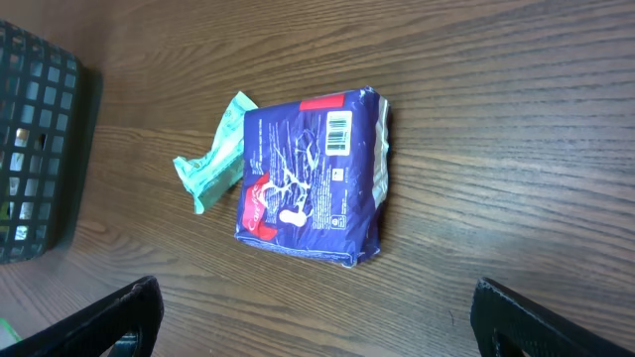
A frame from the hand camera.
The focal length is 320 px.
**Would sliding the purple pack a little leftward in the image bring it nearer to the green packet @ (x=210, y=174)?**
yes

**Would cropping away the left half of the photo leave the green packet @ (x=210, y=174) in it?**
no

